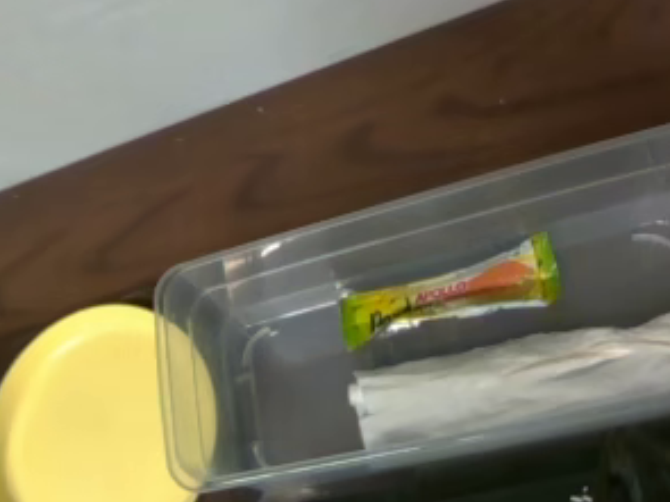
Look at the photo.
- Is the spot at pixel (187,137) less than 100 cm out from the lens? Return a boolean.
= True
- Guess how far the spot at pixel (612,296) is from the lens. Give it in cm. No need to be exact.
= 46
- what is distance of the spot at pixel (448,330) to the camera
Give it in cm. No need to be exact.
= 48
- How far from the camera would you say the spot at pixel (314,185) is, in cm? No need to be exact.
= 56
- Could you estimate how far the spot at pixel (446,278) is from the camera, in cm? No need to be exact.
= 47
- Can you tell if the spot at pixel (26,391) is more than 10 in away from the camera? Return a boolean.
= True
